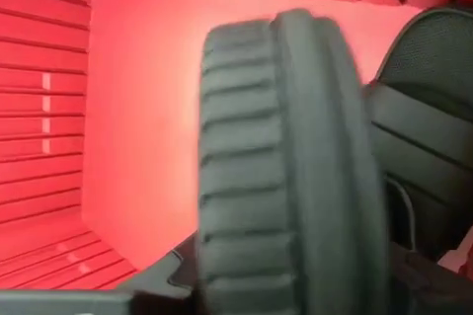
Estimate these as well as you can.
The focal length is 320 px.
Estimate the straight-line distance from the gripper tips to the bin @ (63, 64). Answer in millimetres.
442 mm
